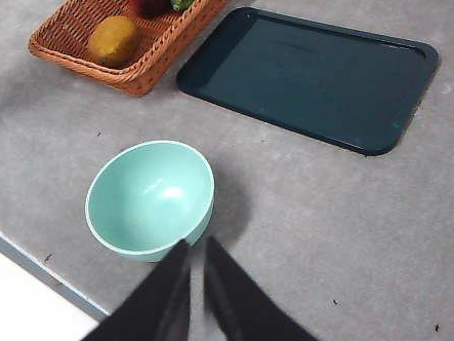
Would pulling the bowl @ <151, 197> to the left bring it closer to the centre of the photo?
no
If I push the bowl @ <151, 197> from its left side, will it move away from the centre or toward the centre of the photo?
toward the centre
